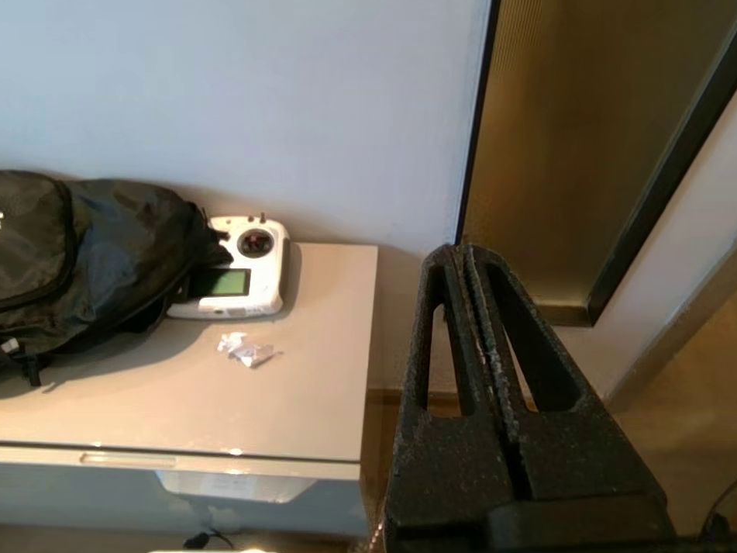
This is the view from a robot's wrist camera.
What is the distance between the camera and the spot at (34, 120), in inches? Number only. 27.1
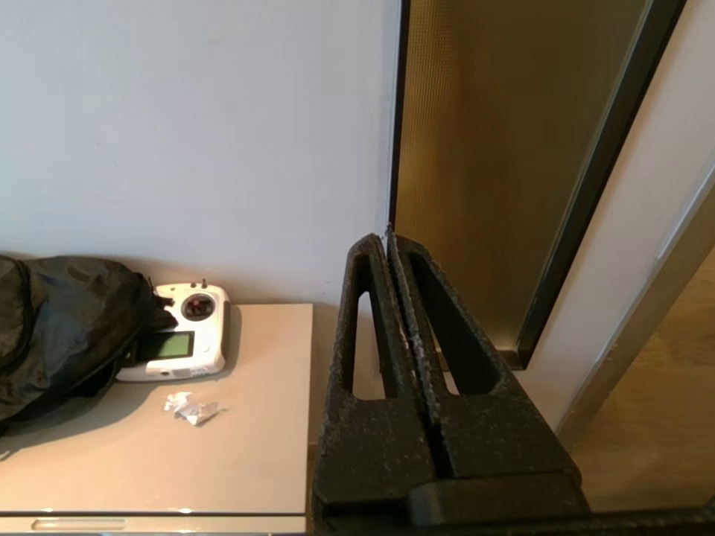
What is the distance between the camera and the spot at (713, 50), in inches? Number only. 21.6
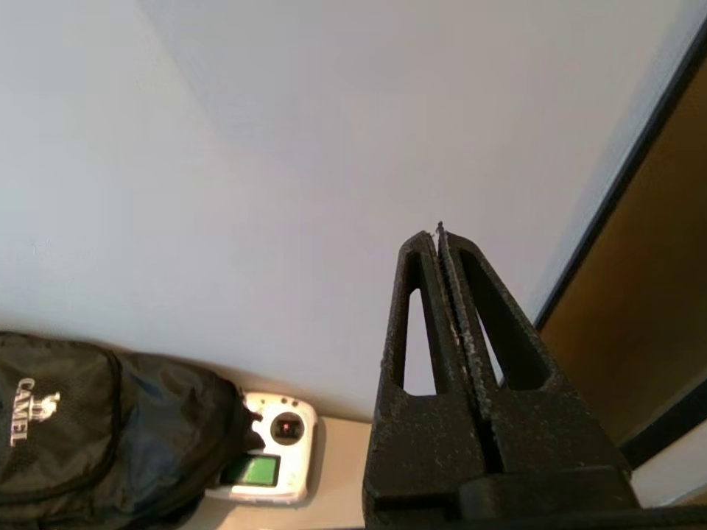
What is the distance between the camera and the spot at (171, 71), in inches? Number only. 15.9
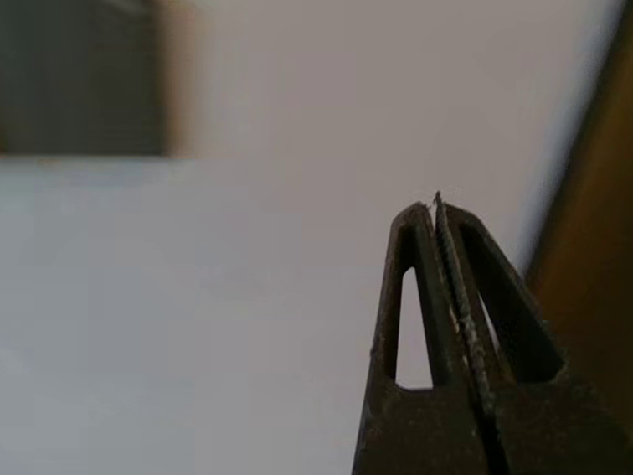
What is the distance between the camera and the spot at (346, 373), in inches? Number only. 17.2
